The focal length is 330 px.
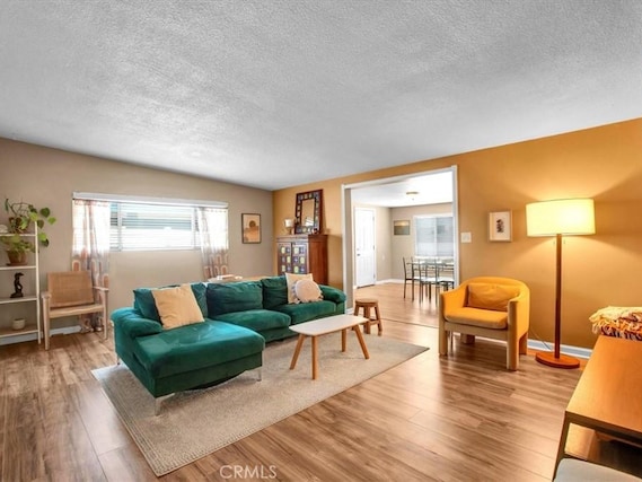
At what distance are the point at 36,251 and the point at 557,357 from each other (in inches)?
239

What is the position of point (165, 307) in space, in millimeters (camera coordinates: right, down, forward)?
(-1478, 632, 3067)

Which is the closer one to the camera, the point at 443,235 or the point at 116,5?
the point at 116,5

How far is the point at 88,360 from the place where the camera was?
11.5ft

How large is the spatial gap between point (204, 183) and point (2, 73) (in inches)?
133

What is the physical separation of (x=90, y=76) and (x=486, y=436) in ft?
13.0

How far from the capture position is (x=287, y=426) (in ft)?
7.26

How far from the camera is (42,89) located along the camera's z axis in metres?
2.92

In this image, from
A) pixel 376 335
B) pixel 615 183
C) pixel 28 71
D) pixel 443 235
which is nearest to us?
pixel 28 71

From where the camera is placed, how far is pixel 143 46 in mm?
2227

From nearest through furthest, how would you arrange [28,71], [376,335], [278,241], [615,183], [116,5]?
[116,5], [28,71], [615,183], [376,335], [278,241]

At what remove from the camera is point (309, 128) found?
11.8ft

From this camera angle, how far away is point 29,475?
1754 mm

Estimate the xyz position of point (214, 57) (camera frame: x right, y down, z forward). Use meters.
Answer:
(-0.76, -1.31, 2.32)

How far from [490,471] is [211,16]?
118 inches

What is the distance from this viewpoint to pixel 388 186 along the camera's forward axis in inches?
241

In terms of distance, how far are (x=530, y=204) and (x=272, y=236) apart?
4.90 meters

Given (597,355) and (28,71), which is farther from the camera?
(28,71)

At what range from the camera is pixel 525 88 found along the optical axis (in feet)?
8.52

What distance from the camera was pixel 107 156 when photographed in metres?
4.85

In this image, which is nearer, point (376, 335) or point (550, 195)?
point (550, 195)

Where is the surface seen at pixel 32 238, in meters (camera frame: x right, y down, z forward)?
(-3.88, -0.03, 4.31)

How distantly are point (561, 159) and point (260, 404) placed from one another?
3.81 metres
